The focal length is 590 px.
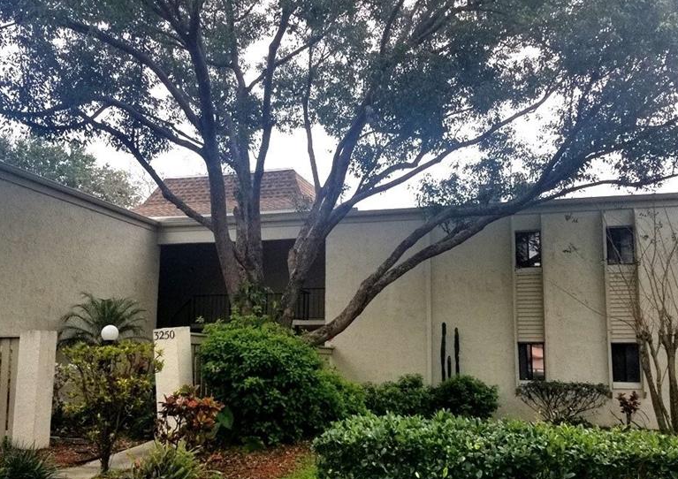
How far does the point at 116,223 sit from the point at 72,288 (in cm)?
228

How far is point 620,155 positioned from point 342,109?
19.0 ft

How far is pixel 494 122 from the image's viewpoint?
13.0m

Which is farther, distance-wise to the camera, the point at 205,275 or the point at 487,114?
the point at 205,275

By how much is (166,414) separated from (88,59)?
294 inches

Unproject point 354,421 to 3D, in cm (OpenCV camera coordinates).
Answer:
(12, 138, 445)

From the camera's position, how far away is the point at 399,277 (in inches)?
559

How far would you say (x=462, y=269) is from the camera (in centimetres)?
1510

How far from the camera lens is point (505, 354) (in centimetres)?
1444

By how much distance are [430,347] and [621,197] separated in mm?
5716

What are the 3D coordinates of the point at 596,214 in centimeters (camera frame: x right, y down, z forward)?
(612, -59, 1432)

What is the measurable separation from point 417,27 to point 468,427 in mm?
9729

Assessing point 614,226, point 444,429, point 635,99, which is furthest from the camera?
point 614,226

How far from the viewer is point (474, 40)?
39.0 feet

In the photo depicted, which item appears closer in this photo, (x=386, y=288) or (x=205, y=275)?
(x=386, y=288)

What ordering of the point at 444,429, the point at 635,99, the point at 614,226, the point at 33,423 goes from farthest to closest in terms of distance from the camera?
the point at 614,226 > the point at 635,99 > the point at 33,423 > the point at 444,429

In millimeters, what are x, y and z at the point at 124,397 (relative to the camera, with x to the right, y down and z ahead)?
(-2539, 1866, 6883)

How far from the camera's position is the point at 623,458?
145 inches

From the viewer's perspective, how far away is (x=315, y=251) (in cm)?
1261

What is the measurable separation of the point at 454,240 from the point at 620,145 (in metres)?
3.72

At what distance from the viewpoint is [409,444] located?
3951 mm

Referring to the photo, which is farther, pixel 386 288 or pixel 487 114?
pixel 386 288

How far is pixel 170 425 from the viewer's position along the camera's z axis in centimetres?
799
